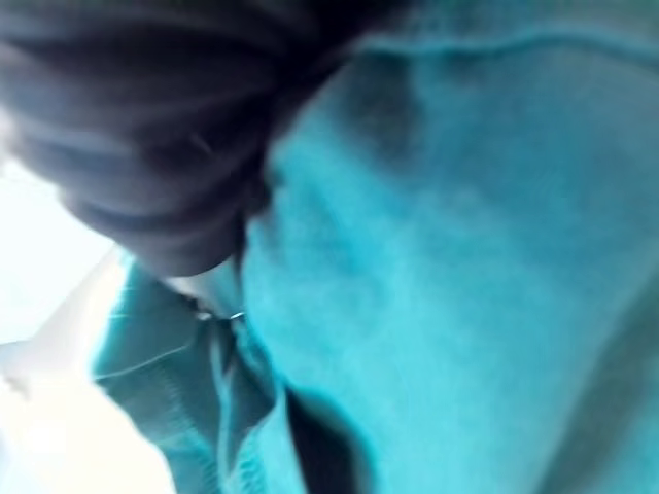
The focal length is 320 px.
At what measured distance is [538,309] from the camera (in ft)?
0.16

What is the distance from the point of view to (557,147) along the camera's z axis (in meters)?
0.05

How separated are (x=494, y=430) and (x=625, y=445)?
0.02 m

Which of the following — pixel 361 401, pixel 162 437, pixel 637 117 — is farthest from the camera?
pixel 162 437

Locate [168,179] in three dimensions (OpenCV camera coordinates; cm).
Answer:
(-2.8, -1.6, 6.3)

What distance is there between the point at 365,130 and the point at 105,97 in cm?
4.1

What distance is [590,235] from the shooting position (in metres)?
0.05

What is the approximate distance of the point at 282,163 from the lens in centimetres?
6.3

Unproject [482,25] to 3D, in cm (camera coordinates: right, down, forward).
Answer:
(2.5, -3.6, 4.9)

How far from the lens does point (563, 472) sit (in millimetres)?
52

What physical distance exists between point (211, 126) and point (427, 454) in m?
0.07

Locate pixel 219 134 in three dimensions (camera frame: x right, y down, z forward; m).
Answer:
(-0.018, -0.025, 0.064)

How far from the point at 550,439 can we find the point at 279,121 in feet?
0.23

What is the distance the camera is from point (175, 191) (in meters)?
0.07

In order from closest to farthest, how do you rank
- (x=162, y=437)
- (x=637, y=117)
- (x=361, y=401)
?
(x=637, y=117), (x=361, y=401), (x=162, y=437)

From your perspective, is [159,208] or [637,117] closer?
[637,117]

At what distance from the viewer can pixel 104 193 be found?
0.07 meters

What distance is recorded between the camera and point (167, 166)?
0.202ft

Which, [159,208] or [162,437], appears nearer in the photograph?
[159,208]

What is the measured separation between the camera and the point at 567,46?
46 millimetres

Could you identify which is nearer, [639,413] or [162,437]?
[639,413]

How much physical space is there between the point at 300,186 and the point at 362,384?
0.04 metres
